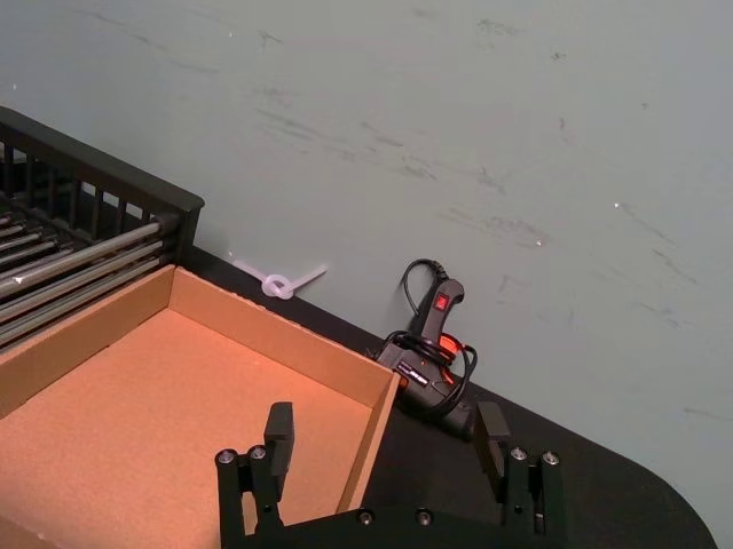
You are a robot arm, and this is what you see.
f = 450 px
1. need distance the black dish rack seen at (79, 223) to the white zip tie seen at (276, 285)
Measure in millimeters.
about 177 millimeters
